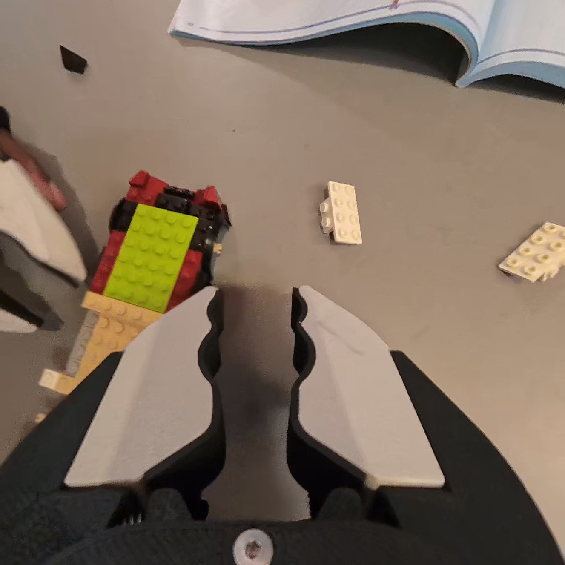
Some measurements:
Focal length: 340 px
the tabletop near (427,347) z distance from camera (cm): 16.4
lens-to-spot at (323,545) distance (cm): 4.7
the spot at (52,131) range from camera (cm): 21.1
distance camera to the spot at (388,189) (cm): 18.7
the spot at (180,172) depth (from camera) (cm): 19.8
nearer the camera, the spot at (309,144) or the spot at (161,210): spot at (161,210)
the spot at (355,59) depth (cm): 20.9
